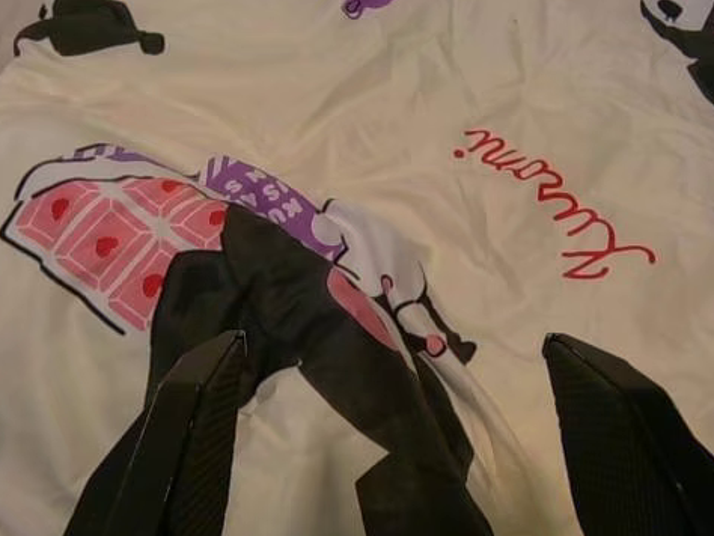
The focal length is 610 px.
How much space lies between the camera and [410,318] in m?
0.296

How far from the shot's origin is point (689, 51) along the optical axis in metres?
0.409

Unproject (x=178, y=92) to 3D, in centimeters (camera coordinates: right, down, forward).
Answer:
(-12.2, -12.0, 41.5)

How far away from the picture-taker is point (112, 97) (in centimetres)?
41.0

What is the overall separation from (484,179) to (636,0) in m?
0.202

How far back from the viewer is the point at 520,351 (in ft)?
0.961

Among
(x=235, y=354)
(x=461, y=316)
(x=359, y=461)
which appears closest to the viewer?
(x=235, y=354)

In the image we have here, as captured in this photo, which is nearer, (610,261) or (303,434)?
(303,434)

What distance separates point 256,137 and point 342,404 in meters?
0.243

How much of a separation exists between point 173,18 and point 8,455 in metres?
0.352

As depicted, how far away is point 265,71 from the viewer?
16.88 inches

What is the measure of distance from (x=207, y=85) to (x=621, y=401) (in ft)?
1.281

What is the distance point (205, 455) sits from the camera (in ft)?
0.273

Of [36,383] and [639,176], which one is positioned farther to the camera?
[639,176]

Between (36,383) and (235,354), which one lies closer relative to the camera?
(235,354)

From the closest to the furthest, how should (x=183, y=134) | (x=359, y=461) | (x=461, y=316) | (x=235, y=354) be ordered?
(x=235, y=354) < (x=359, y=461) < (x=461, y=316) < (x=183, y=134)

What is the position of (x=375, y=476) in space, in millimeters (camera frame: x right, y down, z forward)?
(6, 66, 191)

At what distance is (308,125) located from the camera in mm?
398

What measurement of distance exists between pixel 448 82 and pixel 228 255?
25.3 centimetres

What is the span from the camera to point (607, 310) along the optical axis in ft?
0.997

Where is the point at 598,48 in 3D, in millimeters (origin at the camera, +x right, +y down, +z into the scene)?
(164, -149, 421)

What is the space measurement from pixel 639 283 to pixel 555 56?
0.188 metres

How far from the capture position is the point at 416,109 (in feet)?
1.323
